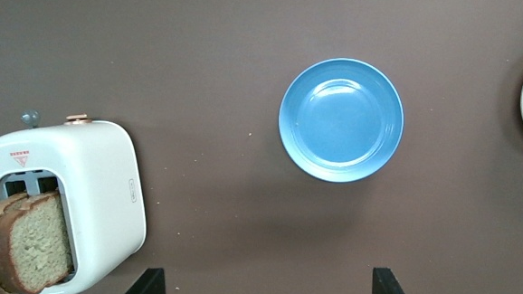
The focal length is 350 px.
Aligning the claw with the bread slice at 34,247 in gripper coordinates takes 0.294m to the left and 0.083m down.
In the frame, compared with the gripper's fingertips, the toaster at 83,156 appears higher.
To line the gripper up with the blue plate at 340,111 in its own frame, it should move 0.088m to the right and 0.076m up.
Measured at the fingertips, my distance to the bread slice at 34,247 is 0.387m.
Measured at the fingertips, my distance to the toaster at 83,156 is 0.392m.
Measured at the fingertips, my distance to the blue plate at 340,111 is 0.436m.
